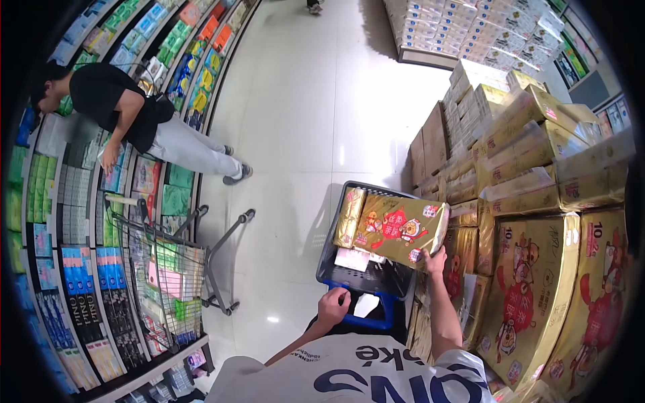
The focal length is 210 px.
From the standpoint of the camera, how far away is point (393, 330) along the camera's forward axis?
1.770 feet

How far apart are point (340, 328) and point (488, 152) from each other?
672 millimetres

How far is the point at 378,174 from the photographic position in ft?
4.514

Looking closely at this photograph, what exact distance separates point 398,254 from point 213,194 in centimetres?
150.4

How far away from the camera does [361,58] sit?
144.1 centimetres

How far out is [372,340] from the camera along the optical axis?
1.139 ft

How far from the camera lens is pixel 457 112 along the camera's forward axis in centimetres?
63.1

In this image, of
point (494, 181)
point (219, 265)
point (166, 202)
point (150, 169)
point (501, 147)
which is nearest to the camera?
point (501, 147)

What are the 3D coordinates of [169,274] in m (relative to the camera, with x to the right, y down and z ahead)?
(-0.875, 0.390, 0.877)

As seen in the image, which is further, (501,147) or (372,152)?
(372,152)

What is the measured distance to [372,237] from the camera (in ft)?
2.935

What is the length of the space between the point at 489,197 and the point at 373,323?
506 millimetres

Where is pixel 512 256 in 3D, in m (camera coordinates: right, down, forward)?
(0.473, 0.129, 0.350)

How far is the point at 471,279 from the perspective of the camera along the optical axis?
489mm

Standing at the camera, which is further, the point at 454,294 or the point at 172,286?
the point at 172,286

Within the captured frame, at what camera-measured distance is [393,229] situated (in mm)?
819

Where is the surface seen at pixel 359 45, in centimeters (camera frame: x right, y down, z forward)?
(31.0, -143.6, 144.1)

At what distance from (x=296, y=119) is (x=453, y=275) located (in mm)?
1459

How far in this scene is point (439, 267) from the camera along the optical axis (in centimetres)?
57.3

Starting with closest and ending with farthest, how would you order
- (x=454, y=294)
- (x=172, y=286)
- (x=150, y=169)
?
(x=454, y=294), (x=172, y=286), (x=150, y=169)

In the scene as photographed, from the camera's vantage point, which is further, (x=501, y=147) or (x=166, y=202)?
(x=166, y=202)

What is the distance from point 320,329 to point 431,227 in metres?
0.516

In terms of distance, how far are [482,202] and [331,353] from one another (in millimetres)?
579
